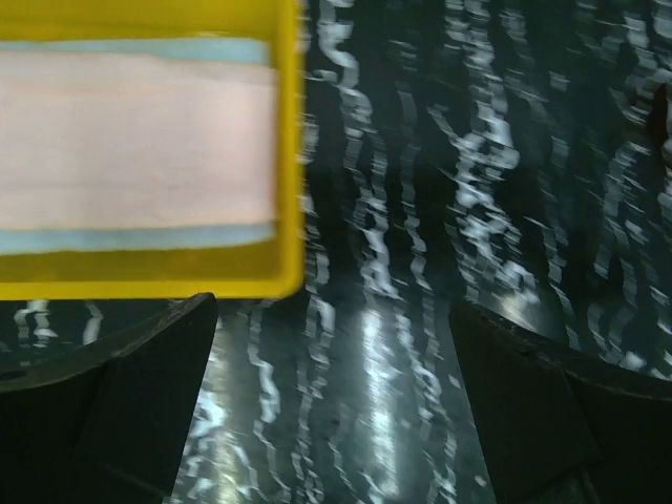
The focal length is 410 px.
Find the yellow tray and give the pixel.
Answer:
[159,278]

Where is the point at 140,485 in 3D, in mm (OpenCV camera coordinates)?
(-46, 54, 95)

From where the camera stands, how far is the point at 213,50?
1.118 ft

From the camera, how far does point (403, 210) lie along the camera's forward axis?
0.377m

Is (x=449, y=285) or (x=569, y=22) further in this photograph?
(x=569, y=22)

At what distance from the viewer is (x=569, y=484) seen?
0.075 m

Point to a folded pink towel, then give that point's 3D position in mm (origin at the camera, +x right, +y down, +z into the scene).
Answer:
(135, 141), at (-160, -91, 322)

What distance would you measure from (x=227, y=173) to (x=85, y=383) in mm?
272

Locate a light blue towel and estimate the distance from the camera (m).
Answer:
[135, 240], 0.323 m

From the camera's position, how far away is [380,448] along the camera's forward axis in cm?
36.3

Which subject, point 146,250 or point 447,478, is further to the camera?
point 447,478

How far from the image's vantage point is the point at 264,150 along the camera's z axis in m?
0.329

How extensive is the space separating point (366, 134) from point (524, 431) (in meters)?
0.323

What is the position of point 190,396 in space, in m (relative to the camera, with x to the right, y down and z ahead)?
(-0.045, 0.043, 0.126)

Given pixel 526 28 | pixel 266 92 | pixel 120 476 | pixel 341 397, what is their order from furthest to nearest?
pixel 526 28
pixel 341 397
pixel 266 92
pixel 120 476

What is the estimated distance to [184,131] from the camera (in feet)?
1.067

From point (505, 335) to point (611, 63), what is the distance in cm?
44.2

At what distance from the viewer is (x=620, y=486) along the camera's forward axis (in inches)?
2.52

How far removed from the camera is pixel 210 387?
1.144 ft

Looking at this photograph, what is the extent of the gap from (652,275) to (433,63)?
30.2 centimetres
